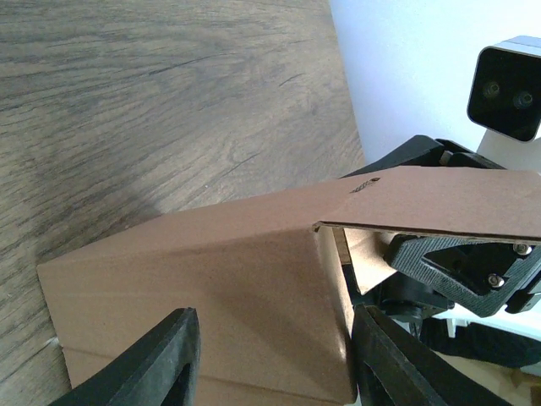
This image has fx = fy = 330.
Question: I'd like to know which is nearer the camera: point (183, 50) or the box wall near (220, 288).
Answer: The box wall near (220, 288).

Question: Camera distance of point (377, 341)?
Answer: 73 mm.

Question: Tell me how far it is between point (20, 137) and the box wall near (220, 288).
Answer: 161 mm.

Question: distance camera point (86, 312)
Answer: 159 mm.

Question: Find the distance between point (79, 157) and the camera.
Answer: 208 mm.

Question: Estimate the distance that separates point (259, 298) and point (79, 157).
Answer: 175 mm.

